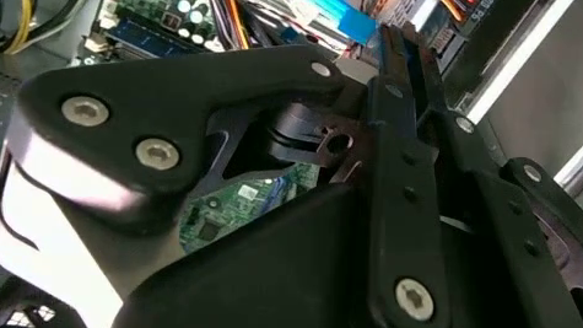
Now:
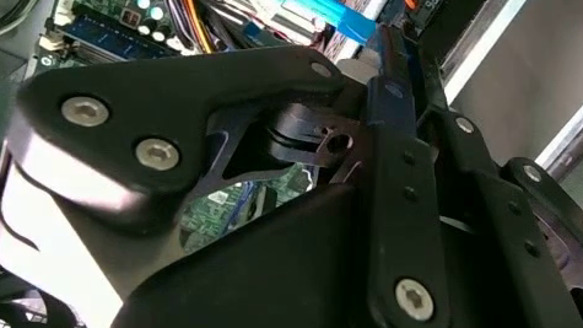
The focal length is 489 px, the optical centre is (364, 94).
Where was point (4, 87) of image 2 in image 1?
hidden
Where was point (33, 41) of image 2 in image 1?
[77, 42]
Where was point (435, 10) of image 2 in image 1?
[480, 22]
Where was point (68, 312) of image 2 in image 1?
hidden
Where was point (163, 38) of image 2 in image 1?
[202, 41]
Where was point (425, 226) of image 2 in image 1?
on the gripper
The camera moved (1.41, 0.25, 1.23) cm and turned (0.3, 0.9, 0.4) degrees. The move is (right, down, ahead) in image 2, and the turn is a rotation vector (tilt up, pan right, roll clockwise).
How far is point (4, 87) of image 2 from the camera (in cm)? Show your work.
In image 1: hidden, so can't triangulate
Depth by eye: about 30.8 cm
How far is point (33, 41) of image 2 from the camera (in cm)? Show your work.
In image 1: (77, 42)
Lens distortion: small
Corrected for the turn = (77, 42) rotated by (-0.3, -0.9, -0.4) degrees = (66, 46)
Shift in x = 66 - 33 = 33 px
Pixels from centre = 66 - 364 = -298 px
Depth = (focal length * move right - pixels from centre * move ahead) / shift = (489 * 1.41 - (-298) * 1.23) / 33 = (689.49 - (-366.54)) / 33 = 1056.03 / 33 = 32.0 cm
